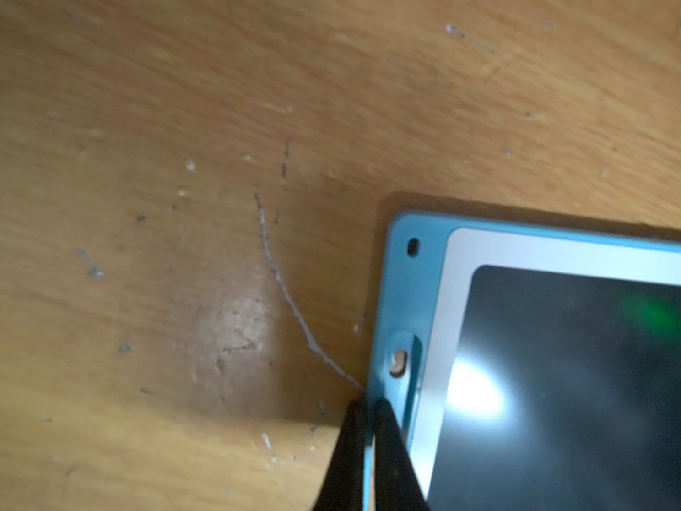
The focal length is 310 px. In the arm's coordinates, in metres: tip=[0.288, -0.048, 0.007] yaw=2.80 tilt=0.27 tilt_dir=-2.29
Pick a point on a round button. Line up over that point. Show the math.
Round button: at (398, 364)
Where the gripper would land: (361, 407)
Offset right in the image ≈ 0.011 m
Offset up in the image ≈ 0.016 m
Image right, in the arm's axes = (cos(yaw), sin(yaw)) = (cos(2.80), sin(2.80)) = (-0.942, 0.335)
Image up, in the arm's axes = (-sin(yaw), cos(yaw)) = (-0.335, -0.942)
Move = offset right · image right + offset up · image up = 0.011 · (-0.942, 0.335) + 0.016 · (-0.335, -0.942) = (-0.016, -0.011) m
New position = tip + move = (0.288, -0.048) + (-0.016, -0.011) = (0.272, -0.059) m
Distance to move = √((-0.016)² + (-0.011)²) = 0.019 m
Lined up before moving (within 0.02 m)? 0.019 < 0.02, so yes
